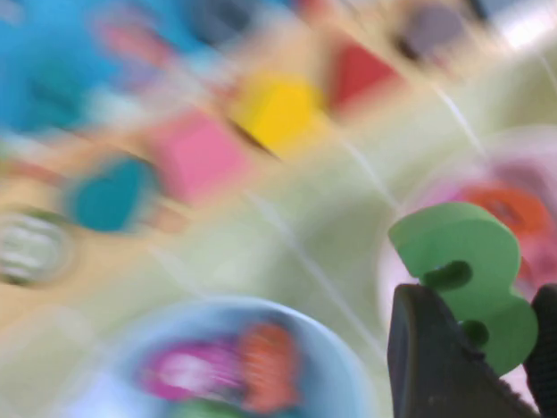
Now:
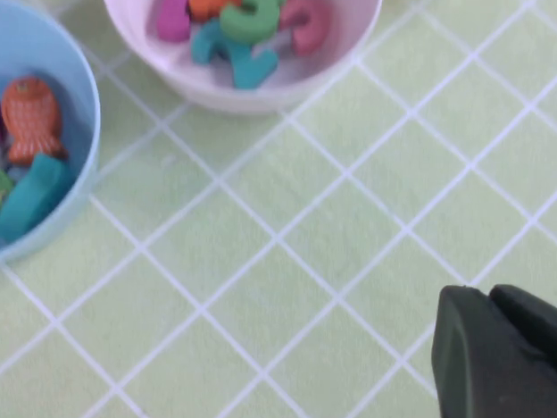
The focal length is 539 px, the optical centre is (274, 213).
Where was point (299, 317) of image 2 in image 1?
out of view
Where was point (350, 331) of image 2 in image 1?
out of view
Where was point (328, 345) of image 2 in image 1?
out of view
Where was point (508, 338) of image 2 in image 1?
on the gripper
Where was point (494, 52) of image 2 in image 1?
out of view
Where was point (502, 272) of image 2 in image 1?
out of view
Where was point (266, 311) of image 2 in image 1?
out of view
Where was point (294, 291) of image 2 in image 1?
out of view
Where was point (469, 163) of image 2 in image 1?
out of view
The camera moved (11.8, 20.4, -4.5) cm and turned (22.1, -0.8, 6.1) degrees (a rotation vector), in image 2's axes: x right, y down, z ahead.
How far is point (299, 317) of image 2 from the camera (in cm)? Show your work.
Match in image 1: out of view, so can't triangulate
Depth by eye ≈ 27.6 cm
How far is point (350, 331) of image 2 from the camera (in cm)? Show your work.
Match in image 1: out of view, so can't triangulate
Depth by eye ≈ 27.6 cm
